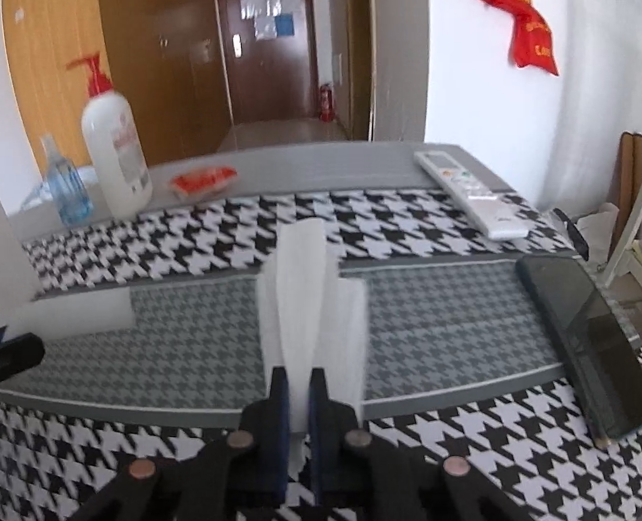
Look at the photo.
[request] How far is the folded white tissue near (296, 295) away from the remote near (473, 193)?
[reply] 9.4 inches
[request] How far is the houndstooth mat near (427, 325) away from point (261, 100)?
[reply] 148.7 inches
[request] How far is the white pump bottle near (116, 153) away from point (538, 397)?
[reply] 16.3 inches
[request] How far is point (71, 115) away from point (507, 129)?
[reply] 77.0 inches
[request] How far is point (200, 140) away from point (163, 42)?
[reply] 37.1 inches
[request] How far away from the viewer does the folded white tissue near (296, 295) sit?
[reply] 5.6 inches
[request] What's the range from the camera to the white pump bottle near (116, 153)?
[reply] 10.8 inches
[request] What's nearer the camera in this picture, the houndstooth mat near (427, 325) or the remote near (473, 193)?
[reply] the houndstooth mat
